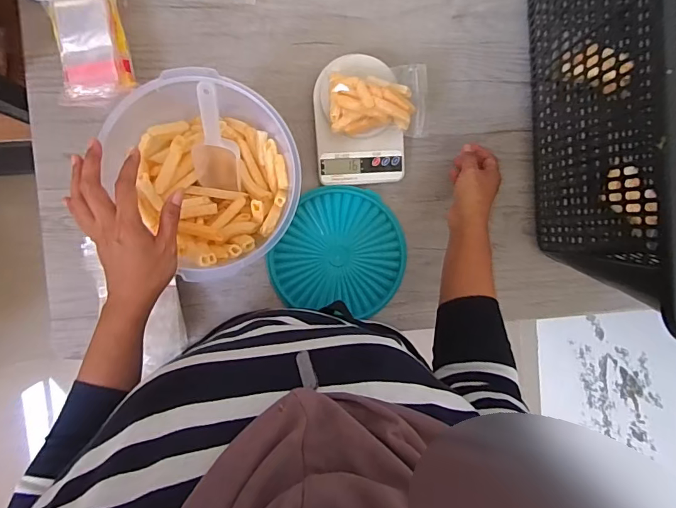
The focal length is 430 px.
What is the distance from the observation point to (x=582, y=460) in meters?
1.185

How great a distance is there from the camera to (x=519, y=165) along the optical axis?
2.238 ft

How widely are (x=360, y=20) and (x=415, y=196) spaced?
0.905 ft

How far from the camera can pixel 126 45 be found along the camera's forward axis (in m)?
0.599

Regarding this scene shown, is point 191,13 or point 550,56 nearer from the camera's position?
point 191,13

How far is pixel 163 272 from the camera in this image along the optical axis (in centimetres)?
44.0

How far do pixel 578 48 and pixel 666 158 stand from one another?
37.5 cm

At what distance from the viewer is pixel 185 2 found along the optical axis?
61.3cm

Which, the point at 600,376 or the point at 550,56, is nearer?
the point at 550,56

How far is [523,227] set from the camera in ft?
2.295

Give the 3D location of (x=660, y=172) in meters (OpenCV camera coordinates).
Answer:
(0.296, -0.075, 0.395)

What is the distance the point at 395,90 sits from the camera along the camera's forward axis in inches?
23.16

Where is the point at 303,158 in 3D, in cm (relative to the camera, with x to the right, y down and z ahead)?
(-5.3, -14.6, 65.8)

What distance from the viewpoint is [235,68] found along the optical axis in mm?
648

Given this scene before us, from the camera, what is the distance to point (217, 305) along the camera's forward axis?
650mm

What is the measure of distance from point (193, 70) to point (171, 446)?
38.0 cm

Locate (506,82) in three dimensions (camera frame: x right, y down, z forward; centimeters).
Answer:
(26.5, -27.0, 67.8)

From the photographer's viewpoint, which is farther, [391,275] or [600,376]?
[600,376]

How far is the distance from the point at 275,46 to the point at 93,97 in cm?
26.4

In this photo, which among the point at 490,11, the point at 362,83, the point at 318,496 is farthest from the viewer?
the point at 490,11

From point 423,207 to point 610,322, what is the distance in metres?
0.719

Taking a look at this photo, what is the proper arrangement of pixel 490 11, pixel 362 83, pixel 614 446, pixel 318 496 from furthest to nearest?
pixel 614 446 → pixel 490 11 → pixel 362 83 → pixel 318 496

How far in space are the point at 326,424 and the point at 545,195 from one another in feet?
1.890
